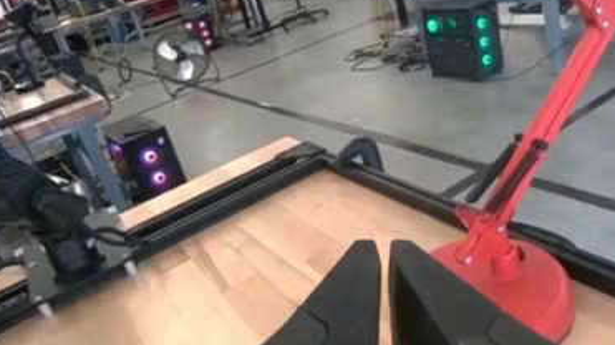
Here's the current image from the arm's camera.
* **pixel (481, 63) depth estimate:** 3.36m
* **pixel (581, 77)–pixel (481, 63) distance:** 3.12m
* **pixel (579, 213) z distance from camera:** 1.94m
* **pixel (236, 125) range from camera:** 3.71m
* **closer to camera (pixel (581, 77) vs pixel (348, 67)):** Pixel (581, 77)
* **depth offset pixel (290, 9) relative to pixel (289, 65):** 0.77m
